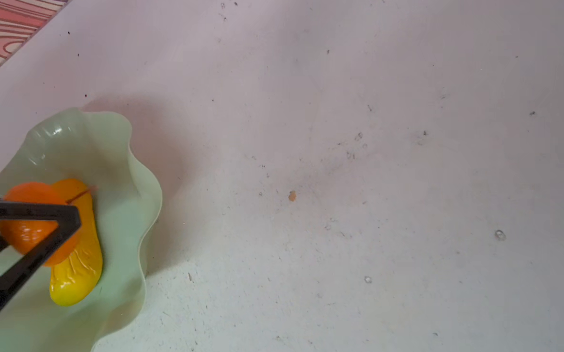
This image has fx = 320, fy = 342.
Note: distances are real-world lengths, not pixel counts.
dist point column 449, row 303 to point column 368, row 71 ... 0.164 m
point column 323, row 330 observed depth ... 0.237 m
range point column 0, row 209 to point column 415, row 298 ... 0.263 m
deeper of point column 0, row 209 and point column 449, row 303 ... Point column 449, row 303
